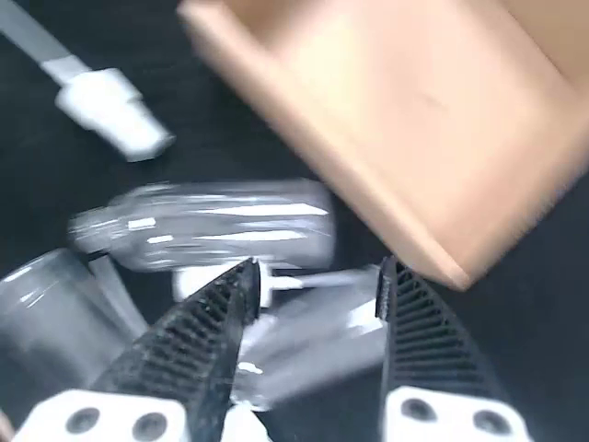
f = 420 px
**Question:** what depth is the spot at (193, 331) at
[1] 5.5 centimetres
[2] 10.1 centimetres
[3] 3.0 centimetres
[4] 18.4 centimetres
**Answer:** [2]

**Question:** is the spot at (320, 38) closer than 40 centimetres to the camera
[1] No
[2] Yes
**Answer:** [2]

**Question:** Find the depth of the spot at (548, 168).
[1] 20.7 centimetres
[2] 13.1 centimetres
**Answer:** [1]

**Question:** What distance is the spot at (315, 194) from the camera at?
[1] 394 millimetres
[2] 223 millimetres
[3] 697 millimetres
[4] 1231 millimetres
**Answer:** [2]

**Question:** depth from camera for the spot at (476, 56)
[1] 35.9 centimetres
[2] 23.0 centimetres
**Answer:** [2]

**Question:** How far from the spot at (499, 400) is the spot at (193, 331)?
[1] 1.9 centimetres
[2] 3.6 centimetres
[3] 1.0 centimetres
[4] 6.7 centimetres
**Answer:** [4]

